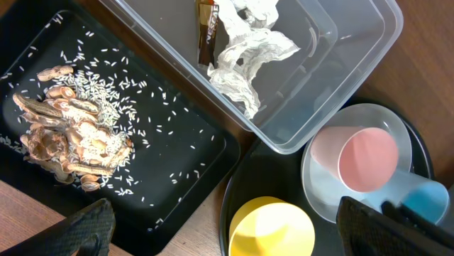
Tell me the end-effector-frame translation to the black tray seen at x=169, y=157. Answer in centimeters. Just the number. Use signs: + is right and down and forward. -7.7, 9.5, 18.4
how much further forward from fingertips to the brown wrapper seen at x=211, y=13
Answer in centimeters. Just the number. 20.6
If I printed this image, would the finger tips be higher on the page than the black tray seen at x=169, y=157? No.
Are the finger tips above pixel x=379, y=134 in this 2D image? No.
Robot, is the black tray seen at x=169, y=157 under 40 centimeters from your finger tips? Yes.
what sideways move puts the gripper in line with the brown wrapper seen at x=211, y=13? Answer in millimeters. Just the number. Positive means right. -18
